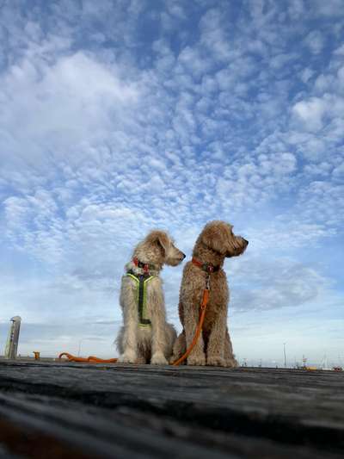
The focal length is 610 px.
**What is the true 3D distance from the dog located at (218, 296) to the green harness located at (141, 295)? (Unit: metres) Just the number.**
0.37

